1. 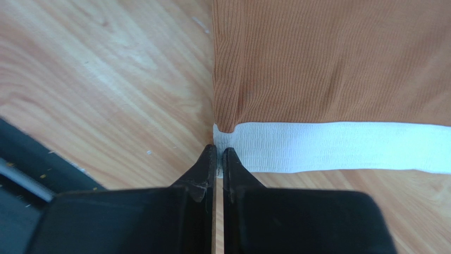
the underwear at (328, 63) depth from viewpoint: 14.5 centimetres
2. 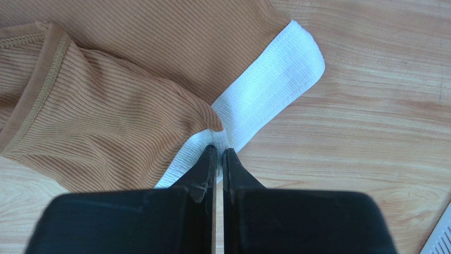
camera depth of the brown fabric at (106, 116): 13.0 centimetres
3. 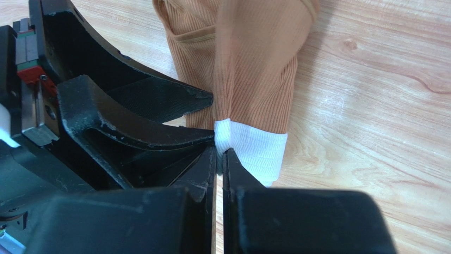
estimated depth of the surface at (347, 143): 17.3 centimetres
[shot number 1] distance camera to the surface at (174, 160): 15.2 centimetres
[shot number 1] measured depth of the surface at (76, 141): 14.0 centimetres
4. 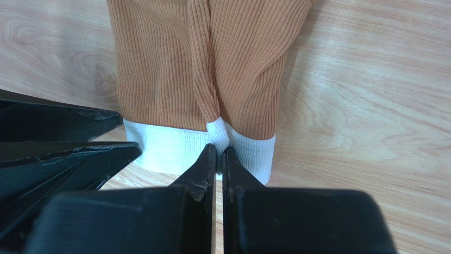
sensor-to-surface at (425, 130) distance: 12.3 centimetres
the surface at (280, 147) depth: 15.0 centimetres
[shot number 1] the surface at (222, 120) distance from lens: 14.4 centimetres
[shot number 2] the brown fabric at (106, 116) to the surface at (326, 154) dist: 15.5 centimetres
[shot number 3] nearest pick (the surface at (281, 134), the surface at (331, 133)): The surface at (281, 134)
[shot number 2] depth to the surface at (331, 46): 14.2 centimetres
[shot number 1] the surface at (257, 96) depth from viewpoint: 14.5 centimetres
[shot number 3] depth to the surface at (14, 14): 26.2 centimetres
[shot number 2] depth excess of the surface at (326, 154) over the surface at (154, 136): 3.2 centimetres
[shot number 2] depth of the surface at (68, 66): 11.6 centimetres
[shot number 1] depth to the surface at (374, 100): 15.7 centimetres
